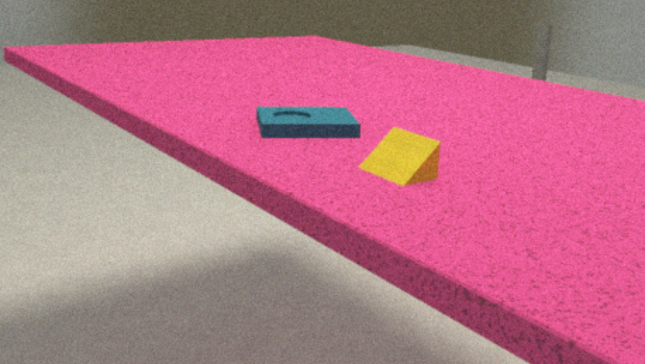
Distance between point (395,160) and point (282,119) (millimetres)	187
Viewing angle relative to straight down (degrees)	72
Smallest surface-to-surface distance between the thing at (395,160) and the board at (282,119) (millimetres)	96
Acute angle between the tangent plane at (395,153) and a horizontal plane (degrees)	39
